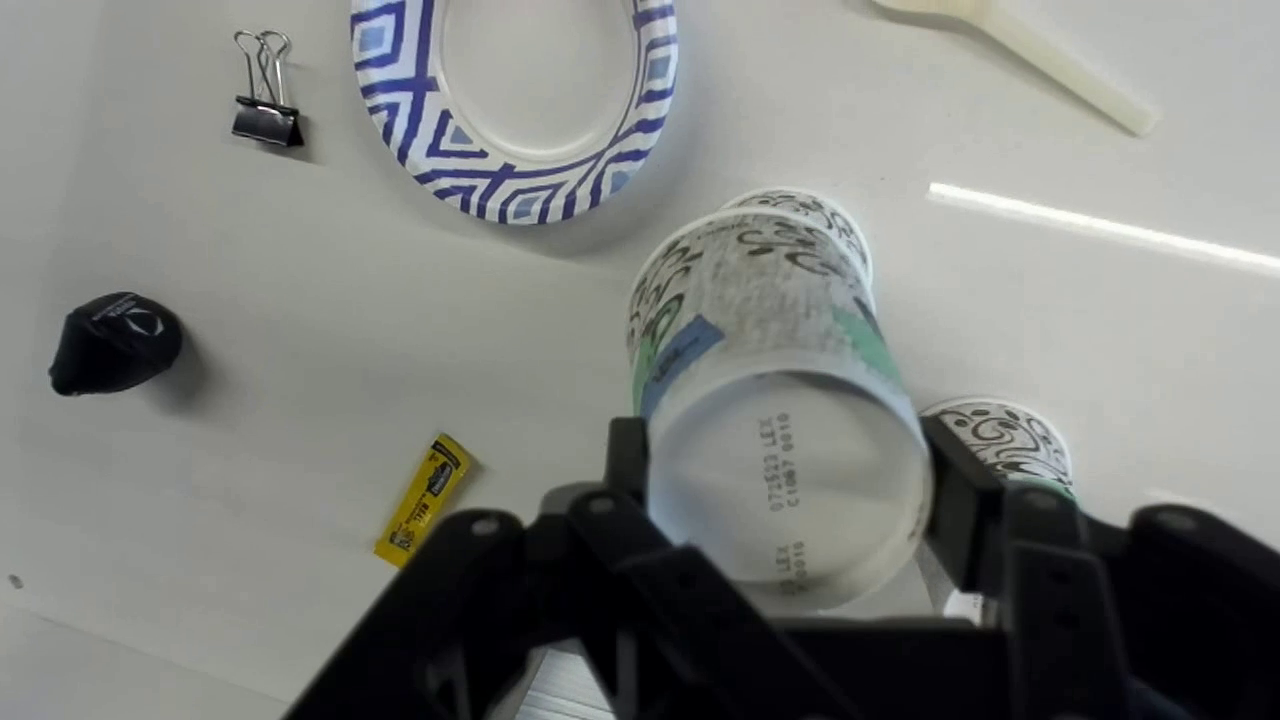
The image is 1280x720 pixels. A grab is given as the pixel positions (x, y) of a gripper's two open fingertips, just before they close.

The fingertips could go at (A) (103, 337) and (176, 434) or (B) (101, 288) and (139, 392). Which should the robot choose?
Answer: B

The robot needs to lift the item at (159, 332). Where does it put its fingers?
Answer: [[88, 283], [156, 396]]

